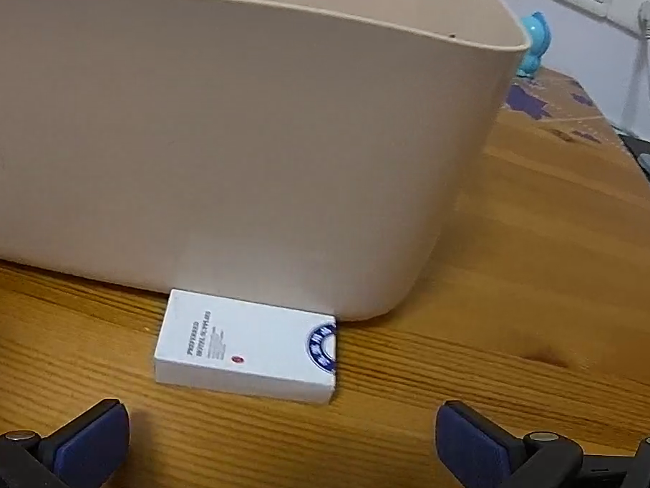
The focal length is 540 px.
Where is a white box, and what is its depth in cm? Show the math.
Pixel: (219, 344)
Edge pixels: (160, 335), (334, 359)
Size in pixels = √((334 - 160)² + (359 - 335)²) = 176 px
Physical size ≈ 5.8 cm
Depth = focal length · physical size / size in pixels = 540 · 5.8 / 176 = 17.8 cm
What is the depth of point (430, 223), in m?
0.164
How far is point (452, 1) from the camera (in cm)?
23.7
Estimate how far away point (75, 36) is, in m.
0.117
